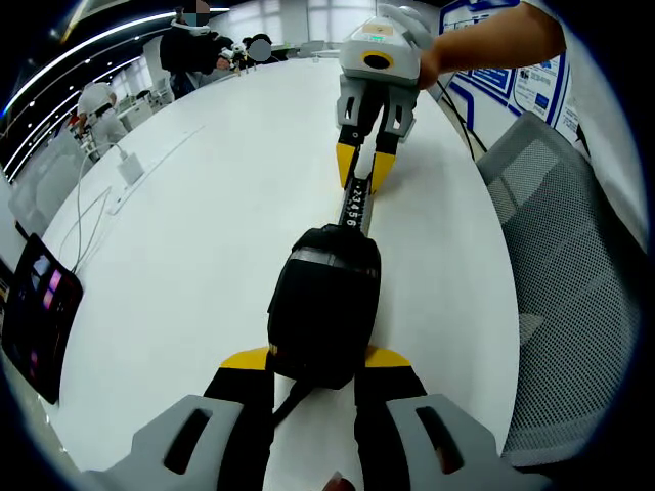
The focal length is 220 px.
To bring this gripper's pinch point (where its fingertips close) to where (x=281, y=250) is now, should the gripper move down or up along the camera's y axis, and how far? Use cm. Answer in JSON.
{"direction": "up", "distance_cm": 5.7}

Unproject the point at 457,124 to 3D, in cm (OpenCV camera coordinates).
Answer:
(189.1, -171.2, 218.2)

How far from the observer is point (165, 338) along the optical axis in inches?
5.57

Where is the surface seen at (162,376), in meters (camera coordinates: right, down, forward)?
(-0.135, 0.109, 0.121)

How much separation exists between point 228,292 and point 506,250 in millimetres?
299

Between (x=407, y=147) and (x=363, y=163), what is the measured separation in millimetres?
97

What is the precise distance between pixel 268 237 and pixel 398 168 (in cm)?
19.3

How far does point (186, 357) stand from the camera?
134 millimetres

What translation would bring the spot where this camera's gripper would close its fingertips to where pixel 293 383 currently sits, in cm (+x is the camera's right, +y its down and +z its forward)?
(-2.3, 3.5, 1.2)

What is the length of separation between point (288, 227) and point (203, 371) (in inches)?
5.99

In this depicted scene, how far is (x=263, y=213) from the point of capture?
219 millimetres

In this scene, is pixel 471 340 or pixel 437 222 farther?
pixel 437 222

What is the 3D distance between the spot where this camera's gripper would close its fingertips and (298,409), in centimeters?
5.5

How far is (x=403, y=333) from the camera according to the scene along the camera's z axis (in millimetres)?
146

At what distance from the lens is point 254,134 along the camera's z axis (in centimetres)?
33.7

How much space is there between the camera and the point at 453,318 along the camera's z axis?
0.149 meters

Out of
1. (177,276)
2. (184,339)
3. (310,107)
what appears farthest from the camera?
(310,107)

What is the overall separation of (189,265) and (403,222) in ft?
0.719

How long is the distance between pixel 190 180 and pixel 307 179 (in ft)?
0.582

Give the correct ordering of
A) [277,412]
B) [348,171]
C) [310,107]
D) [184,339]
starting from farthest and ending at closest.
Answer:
[310,107]
[348,171]
[184,339]
[277,412]

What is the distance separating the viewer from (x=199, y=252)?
193 millimetres

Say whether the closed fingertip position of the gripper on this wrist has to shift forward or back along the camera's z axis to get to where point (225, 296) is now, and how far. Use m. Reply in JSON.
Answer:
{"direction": "forward", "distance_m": 0.051}

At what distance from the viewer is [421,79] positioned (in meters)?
0.167

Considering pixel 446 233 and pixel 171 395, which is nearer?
pixel 171 395

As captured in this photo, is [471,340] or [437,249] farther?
[437,249]

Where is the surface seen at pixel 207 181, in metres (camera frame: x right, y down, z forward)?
(-0.159, -0.092, 0.261)

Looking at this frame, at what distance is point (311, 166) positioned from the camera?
26.7 centimetres
